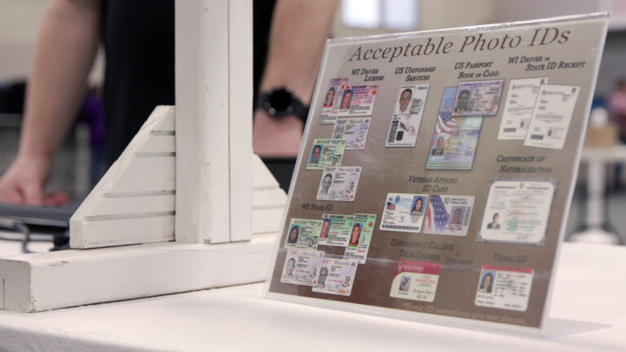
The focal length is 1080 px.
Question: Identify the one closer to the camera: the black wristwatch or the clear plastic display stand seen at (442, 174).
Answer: clear plastic display stand

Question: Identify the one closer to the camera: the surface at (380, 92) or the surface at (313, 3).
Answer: surface at (380, 92)

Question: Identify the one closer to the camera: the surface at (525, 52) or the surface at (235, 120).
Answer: surface at (525, 52)

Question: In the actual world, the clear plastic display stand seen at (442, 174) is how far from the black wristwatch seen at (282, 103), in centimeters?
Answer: 51.1

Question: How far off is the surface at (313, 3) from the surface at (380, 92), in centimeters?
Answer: 46.5

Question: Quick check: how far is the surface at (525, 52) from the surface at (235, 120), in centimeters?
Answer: 31.6

